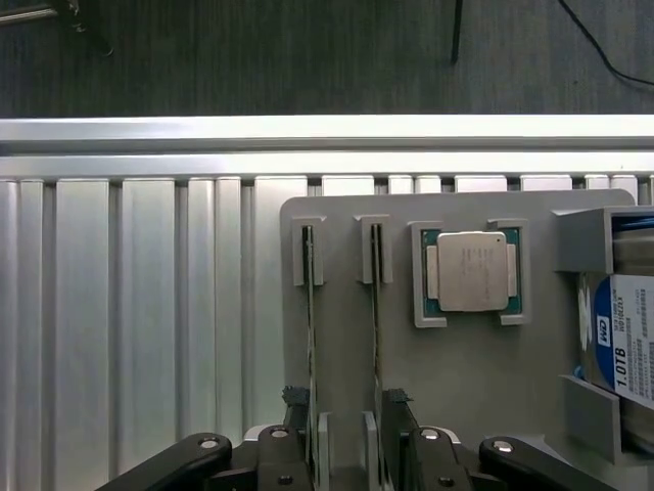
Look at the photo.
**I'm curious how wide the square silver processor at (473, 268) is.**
approx. 3.9 centimeters

